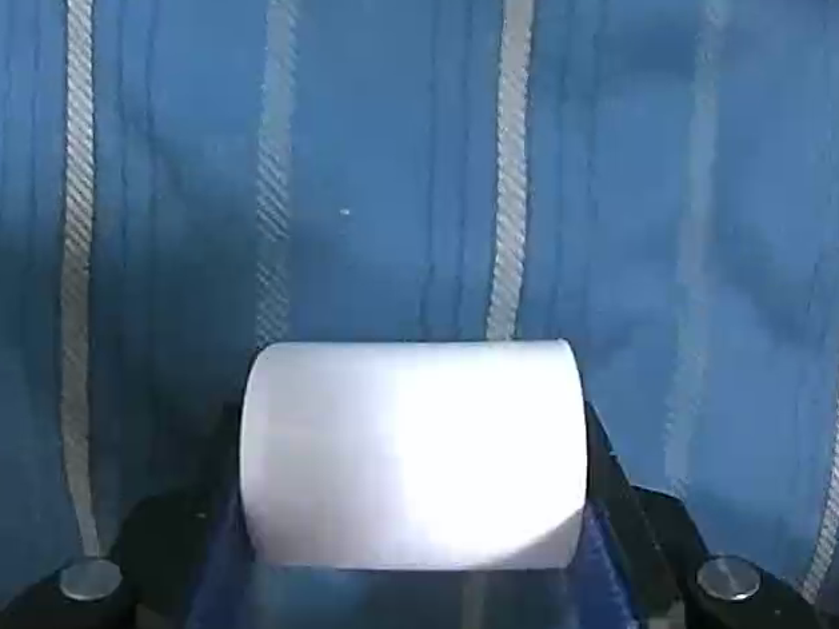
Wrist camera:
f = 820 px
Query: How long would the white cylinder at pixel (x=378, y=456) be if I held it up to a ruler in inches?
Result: 1.7 inches
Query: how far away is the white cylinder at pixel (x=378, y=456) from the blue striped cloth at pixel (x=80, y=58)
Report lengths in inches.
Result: 2.7 inches
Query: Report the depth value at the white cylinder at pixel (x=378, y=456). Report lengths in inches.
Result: 3.8 inches
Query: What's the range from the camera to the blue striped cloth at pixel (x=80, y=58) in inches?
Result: 4.4 inches
